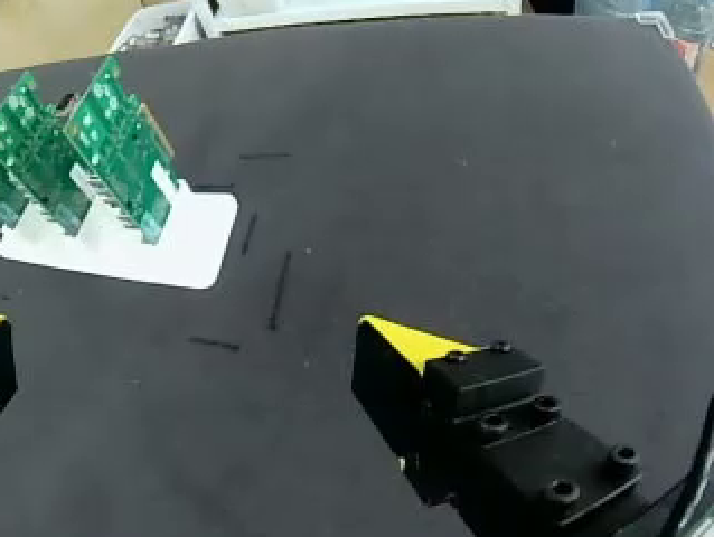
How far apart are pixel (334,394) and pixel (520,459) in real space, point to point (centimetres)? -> roughly 21.6 centimeters
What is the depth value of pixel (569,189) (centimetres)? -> roughly 31.9 centimeters
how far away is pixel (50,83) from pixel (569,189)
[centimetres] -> roughly 59.8 centimeters
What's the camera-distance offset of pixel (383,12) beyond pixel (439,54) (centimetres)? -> roughly 101.5 centimeters
